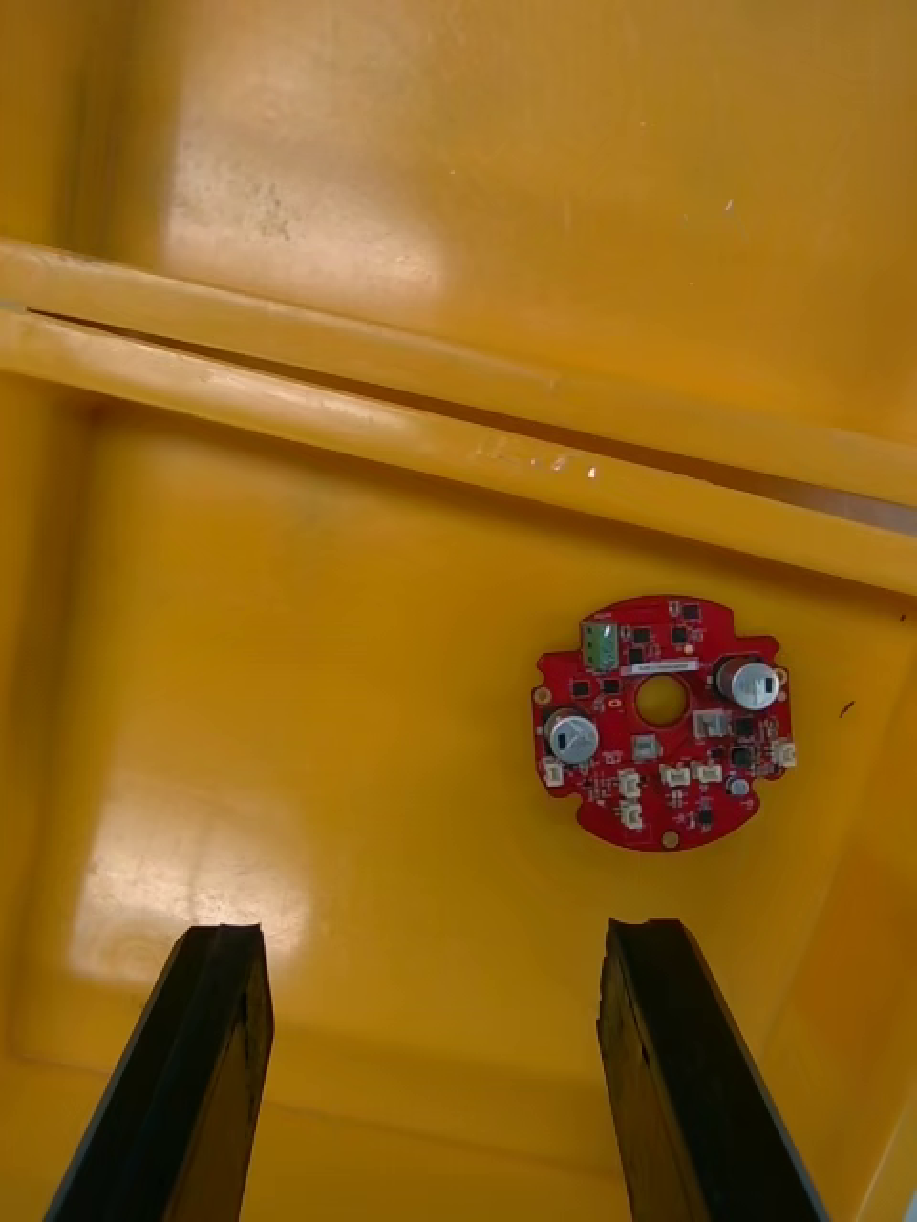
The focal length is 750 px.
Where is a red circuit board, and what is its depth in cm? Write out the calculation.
Location: (705, 774)
Opposite edges: (652, 596), (672, 849)
Size in the image = sqrt((672 - 652)**2 + (849 - 596)**2) = 254 px
True size ~ 9.1 cm
Distance = focal length * true size / size in the image = 750 * 9.1 / 254 = 26.9 cm
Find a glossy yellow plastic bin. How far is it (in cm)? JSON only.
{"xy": [287, 537], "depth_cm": 26.0}
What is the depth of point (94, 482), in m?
0.255
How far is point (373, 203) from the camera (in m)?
0.239
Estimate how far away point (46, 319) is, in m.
0.186
